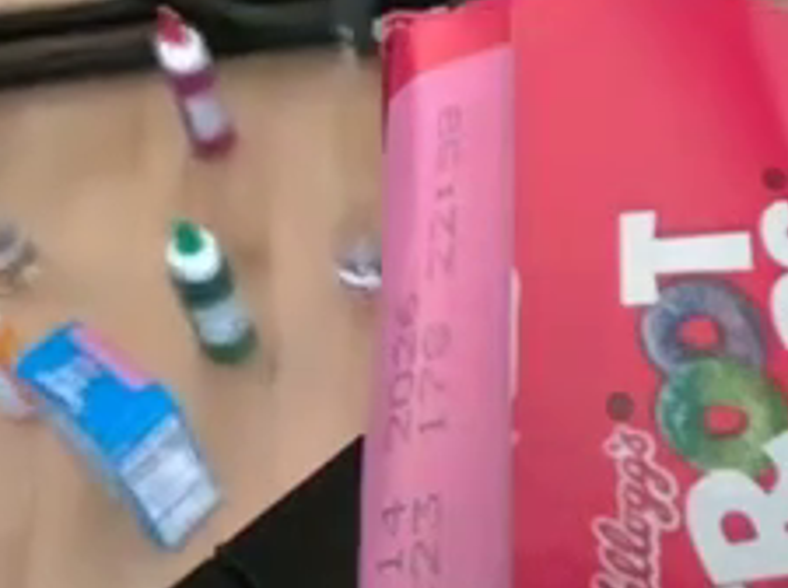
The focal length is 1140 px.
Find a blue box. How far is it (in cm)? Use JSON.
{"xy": [117, 414], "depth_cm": 54.1}
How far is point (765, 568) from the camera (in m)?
0.064
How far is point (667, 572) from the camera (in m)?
0.064
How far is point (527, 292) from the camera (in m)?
0.070
